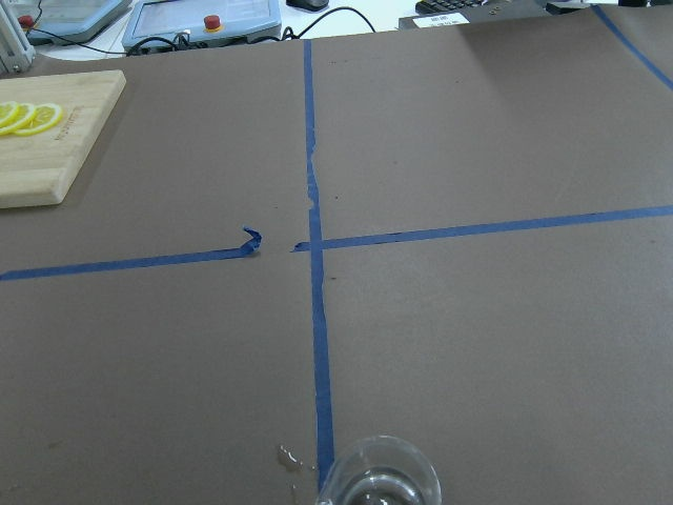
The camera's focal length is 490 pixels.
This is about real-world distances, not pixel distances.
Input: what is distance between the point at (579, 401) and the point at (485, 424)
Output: 6.1 cm
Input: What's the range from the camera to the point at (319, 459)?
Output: 28.1 cm
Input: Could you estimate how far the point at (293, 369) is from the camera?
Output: 32.2 cm
